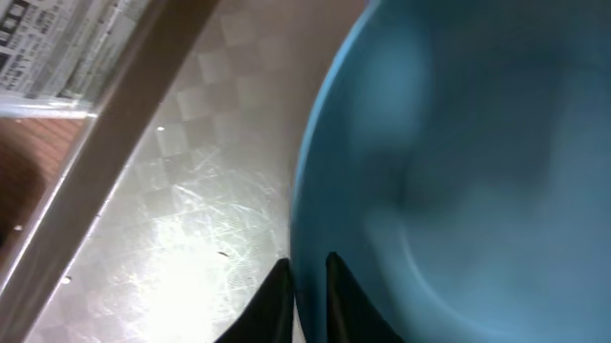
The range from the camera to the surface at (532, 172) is 0.122 m.
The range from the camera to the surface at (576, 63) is 0.114 m.
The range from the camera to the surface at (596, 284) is 0.124 m.
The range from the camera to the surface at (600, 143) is 0.119 m.
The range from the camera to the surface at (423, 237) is 0.123 m.
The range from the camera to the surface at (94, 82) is 0.110 m.
